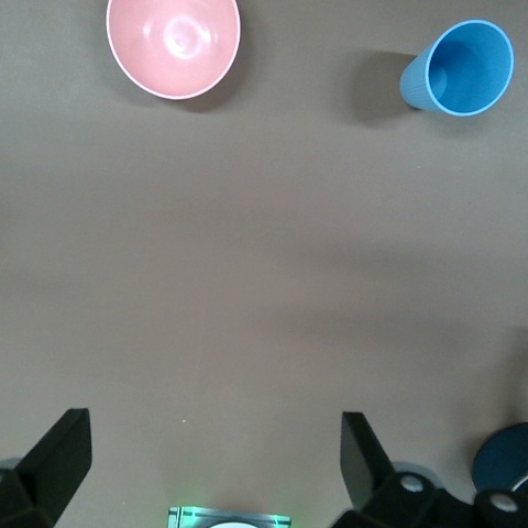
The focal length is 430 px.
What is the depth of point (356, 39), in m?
0.478
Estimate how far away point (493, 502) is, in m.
0.096
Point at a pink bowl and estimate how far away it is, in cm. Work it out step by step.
Pixel: (175, 46)
Edges: (111, 49), (237, 49)
Size in the image = 237 - 111 = 126 px
Actual size ≈ 12.9 cm
Distance = focal length * actual size / size in the image = 430 * 12.9 / 126 = 44.0 cm
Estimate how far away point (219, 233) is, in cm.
54.0
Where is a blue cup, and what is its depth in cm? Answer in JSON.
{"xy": [461, 74], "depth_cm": 45.9}
